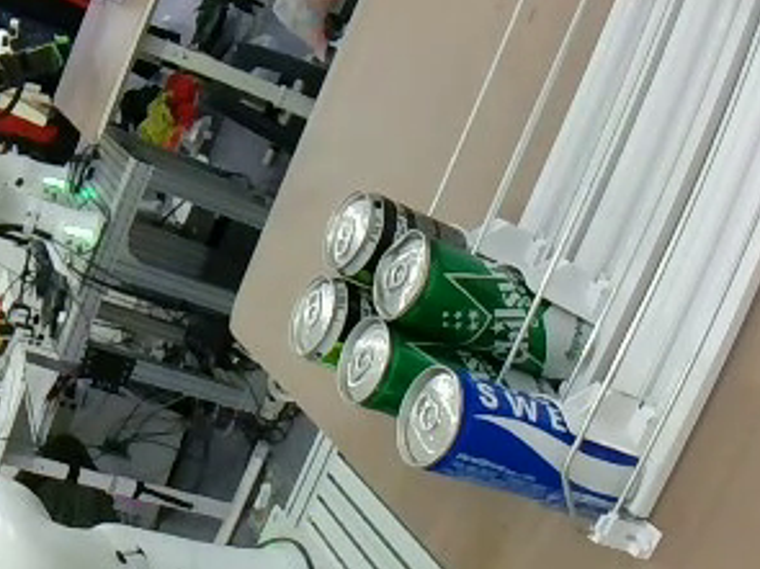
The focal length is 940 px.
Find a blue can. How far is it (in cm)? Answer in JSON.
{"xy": [467, 428], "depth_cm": 43.3}
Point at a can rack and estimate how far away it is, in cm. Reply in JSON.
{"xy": [645, 230], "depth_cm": 53.0}
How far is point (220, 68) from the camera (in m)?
2.37
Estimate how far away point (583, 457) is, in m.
0.47
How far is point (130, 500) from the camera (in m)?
3.15
